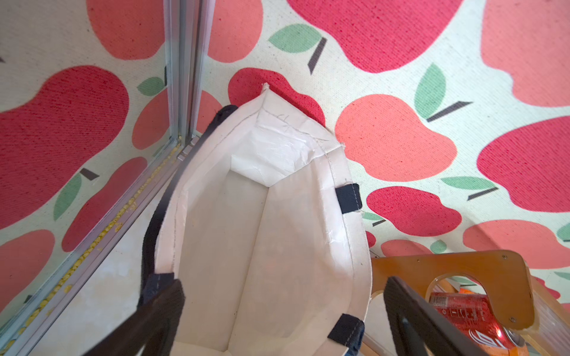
The camera is separated from the surface at 234,23 by 26.3 cm.
The camera sees the surface at 76,275 at a depth of 33.3 cm.
Of the surface at 392,194 and the surface at 443,142, the more remote from the camera is the surface at 392,194.
As the crow flies, the surface at 107,128 to the surface at 392,194 is 48.0 cm.
The distance from the camera to the surface at 107,128 is 26.2 cm.
The distance separating the surface at 234,23 and the surface at 76,275 is roughly 45.0 cm.
The surface at 306,96 lies at a distance from the surface at 443,142 of about 20.5 cm.
